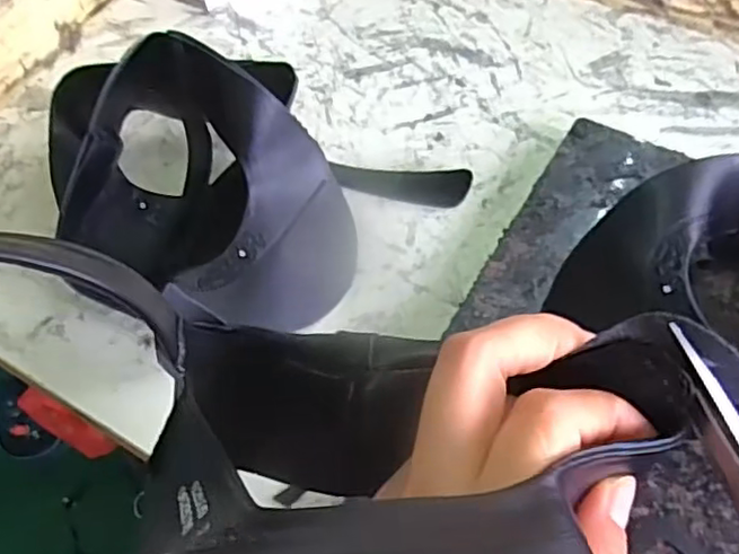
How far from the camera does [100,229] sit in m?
0.470

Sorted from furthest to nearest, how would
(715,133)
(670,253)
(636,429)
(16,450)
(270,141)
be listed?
1. (16,450)
2. (715,133)
3. (270,141)
4. (670,253)
5. (636,429)

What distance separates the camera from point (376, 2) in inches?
25.36

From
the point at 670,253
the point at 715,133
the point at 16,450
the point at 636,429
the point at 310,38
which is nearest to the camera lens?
the point at 636,429

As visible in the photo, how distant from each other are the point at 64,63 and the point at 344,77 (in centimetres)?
25.0

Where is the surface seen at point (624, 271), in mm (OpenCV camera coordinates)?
(146, -3, 420)

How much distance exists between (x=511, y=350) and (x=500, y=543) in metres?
0.066

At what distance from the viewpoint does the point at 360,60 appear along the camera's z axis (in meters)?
0.604

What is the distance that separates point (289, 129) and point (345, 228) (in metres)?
0.077

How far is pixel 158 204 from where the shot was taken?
0.488 metres

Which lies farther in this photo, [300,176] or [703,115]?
[703,115]

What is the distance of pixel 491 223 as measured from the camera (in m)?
0.506

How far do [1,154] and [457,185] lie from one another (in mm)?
365

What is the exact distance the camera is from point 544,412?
18.4cm

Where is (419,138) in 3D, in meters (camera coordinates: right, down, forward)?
(0.037, -0.107, 0.552)

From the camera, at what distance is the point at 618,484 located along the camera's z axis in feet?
0.680

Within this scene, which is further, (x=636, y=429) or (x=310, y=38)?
(x=310, y=38)

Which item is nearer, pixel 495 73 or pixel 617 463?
pixel 617 463

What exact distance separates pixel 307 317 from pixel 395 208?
108mm

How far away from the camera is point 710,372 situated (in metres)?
0.191

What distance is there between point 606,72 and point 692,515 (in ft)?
1.182

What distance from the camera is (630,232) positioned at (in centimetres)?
43.0

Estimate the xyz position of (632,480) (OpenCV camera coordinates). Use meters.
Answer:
(0.075, 0.059, 0.209)
